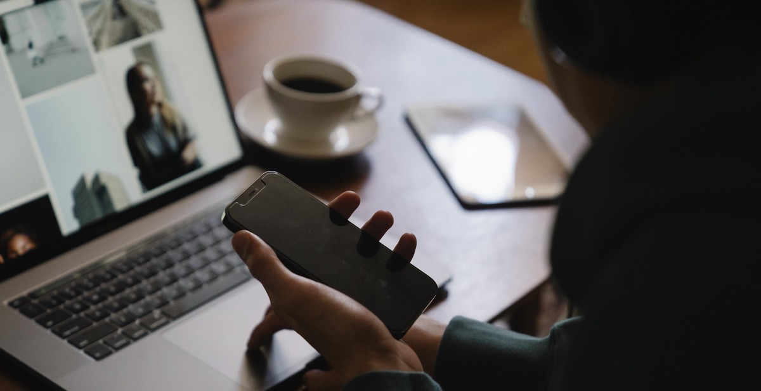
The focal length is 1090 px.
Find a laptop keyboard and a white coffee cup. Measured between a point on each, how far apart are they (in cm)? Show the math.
Laptop keyboard: at (138, 289), depth ≈ 87.2 cm
White coffee cup: at (316, 94), depth ≈ 103.4 cm
Offset in the image plane ≈ 21.6 cm
Depth offset = 103.4 − 87.2 = 16.2 cm
Distance = √(offset in the image plane² + depth offset²) = √(21.6² + 16.2²) = 27.0 cm
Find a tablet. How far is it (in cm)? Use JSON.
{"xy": [488, 154], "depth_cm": 110.2}
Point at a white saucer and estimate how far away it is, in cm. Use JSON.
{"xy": [276, 141], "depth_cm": 104.7}
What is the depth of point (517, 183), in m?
1.064
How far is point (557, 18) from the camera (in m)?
0.657
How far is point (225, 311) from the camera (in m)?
0.874
